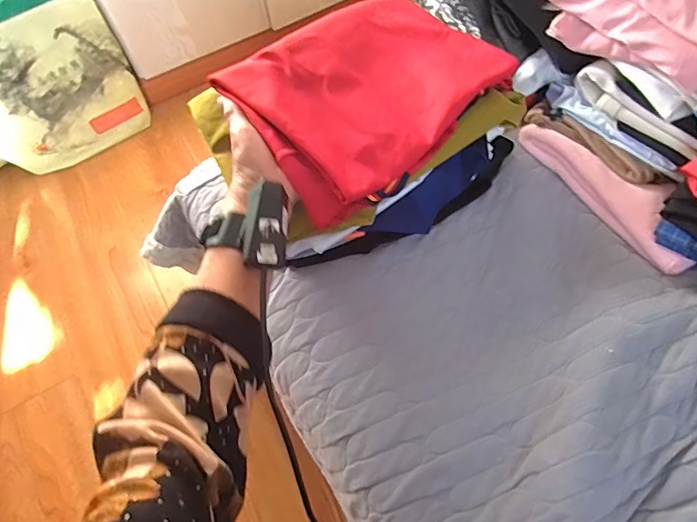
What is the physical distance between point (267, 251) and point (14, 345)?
871 mm

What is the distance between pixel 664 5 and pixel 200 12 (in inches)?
41.36

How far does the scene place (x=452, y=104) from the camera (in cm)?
46.1

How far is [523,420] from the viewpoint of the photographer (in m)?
0.40

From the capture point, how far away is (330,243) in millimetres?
469

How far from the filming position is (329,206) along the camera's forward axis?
1.455 feet

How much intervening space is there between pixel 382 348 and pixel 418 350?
3.5 cm

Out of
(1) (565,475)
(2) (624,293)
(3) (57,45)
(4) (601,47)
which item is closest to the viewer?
(1) (565,475)

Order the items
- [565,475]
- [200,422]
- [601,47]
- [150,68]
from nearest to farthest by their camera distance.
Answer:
1. [200,422]
2. [565,475]
3. [601,47]
4. [150,68]

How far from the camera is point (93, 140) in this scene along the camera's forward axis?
1.20 meters

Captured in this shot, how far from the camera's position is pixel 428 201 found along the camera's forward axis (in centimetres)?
50.3

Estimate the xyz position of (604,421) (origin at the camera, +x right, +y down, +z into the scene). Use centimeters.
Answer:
(21.5, 13.5, 37.8)

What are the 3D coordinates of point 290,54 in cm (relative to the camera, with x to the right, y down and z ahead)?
(-6.3, -22.4, 50.5)

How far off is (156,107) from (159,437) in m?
1.17

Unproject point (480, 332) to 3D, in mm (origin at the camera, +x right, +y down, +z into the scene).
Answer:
(132, 71, 453)

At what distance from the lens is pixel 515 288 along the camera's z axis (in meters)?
0.47

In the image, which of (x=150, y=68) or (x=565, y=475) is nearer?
(x=565, y=475)

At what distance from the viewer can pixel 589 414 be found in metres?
0.38

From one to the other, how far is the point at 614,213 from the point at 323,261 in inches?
12.60

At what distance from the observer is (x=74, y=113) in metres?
1.11

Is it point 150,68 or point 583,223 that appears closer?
point 583,223

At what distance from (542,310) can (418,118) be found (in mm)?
232

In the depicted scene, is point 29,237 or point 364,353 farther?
point 29,237
